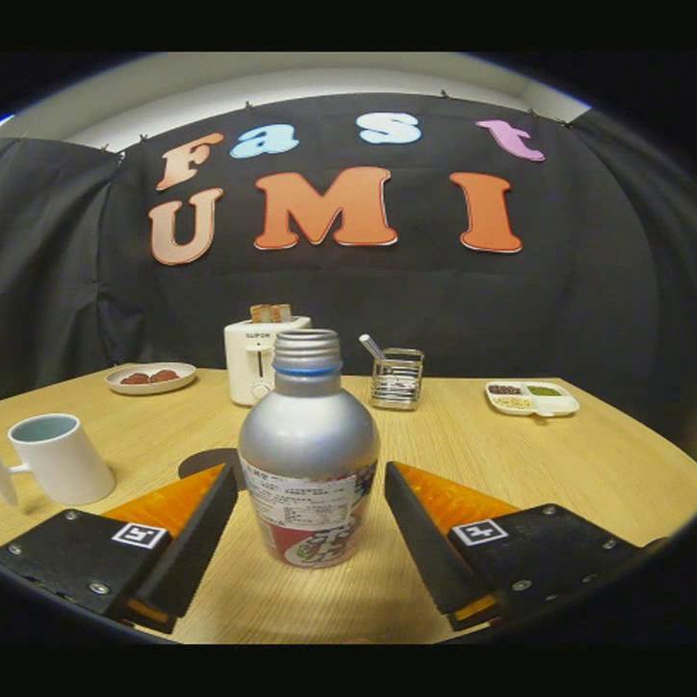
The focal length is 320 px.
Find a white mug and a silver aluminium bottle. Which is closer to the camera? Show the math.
White mug: pixel (61, 459), depth ≈ 18.9 cm
Silver aluminium bottle: pixel (308, 456), depth ≈ 12.6 cm
Depths: 12.6 < 18.9
Closer to the camera: silver aluminium bottle
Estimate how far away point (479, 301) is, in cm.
65.9
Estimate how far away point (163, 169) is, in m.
0.794
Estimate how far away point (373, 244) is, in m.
0.697
